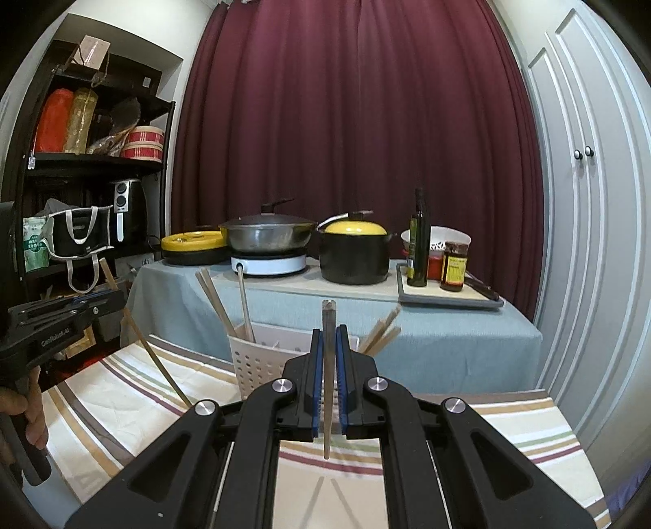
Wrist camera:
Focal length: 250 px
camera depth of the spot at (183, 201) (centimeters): 109.9
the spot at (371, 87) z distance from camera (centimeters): 83.1
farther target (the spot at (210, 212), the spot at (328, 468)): spot at (210, 212)
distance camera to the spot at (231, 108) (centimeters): 101.8
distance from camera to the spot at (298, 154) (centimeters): 101.9
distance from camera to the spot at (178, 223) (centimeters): 112.0
